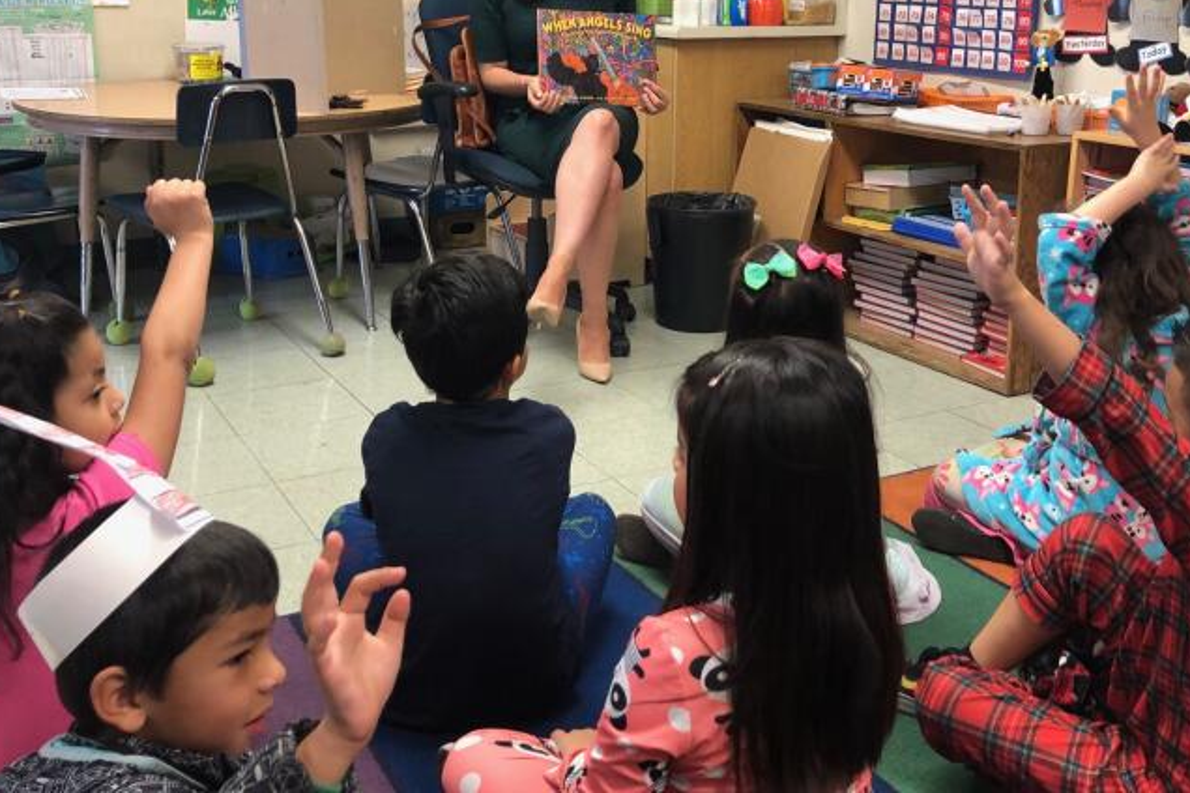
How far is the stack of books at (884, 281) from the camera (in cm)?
393.8
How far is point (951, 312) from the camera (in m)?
3.705
